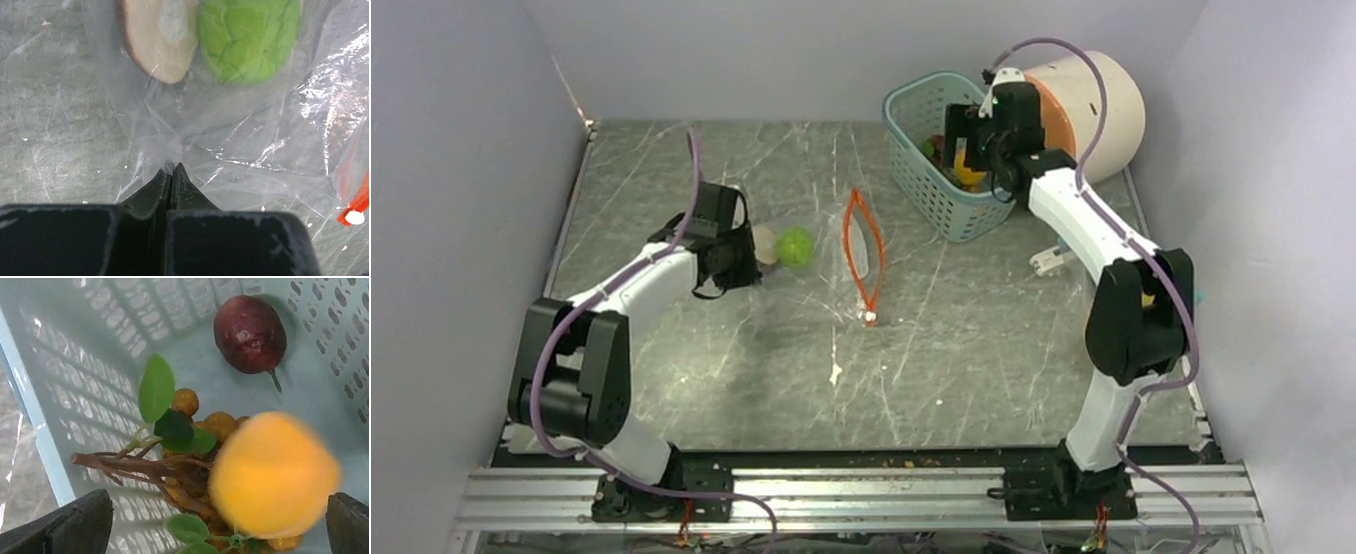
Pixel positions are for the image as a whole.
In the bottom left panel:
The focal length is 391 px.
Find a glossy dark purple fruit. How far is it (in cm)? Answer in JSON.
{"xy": [250, 334], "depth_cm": 29.6}
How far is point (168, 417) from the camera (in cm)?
21.4
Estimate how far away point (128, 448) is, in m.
0.207
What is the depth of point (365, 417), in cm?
29.9
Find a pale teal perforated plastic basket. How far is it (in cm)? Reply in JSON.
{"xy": [58, 328], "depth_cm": 23.5}
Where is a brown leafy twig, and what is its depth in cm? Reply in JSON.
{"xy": [147, 464], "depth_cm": 20.7}
